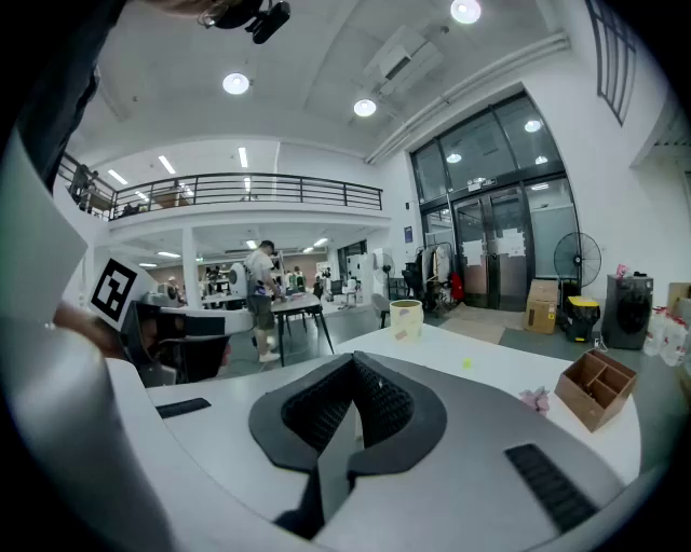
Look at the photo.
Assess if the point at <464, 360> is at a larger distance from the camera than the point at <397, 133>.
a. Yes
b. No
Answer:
b. No
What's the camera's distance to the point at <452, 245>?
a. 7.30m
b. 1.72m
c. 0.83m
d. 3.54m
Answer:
d. 3.54m
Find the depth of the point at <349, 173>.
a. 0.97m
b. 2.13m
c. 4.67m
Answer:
c. 4.67m
